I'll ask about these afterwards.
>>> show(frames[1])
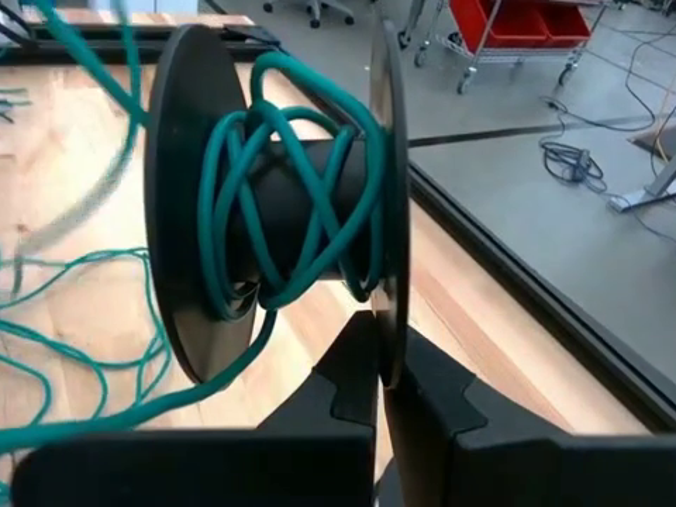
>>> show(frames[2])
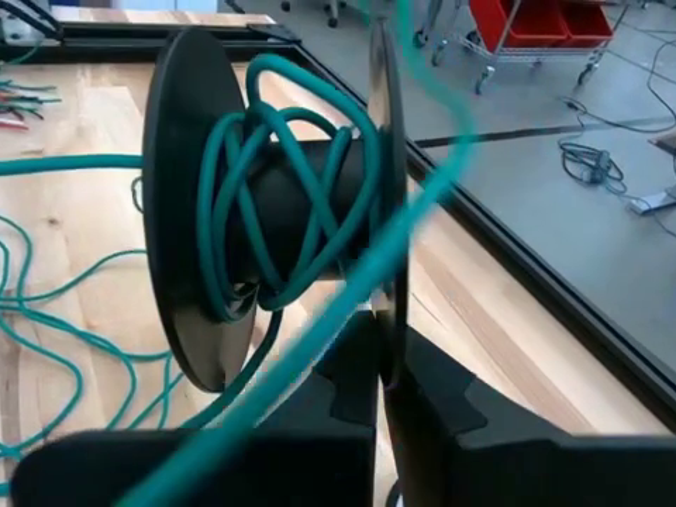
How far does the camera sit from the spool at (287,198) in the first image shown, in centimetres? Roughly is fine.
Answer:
10
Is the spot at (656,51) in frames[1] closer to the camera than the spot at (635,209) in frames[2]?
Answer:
nope
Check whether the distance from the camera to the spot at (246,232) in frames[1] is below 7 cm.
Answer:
nope
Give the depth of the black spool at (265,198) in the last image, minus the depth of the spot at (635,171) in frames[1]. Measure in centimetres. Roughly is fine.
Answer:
-246
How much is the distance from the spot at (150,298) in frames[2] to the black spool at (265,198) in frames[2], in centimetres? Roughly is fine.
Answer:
23
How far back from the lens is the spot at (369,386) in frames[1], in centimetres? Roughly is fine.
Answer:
7
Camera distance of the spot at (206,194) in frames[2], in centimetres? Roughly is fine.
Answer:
9
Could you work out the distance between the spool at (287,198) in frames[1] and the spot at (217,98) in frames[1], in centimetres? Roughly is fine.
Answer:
3
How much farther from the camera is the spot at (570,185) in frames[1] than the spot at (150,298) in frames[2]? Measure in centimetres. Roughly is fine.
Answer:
197
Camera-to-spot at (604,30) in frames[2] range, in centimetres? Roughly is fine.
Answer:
311
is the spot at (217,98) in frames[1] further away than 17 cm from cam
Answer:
nope
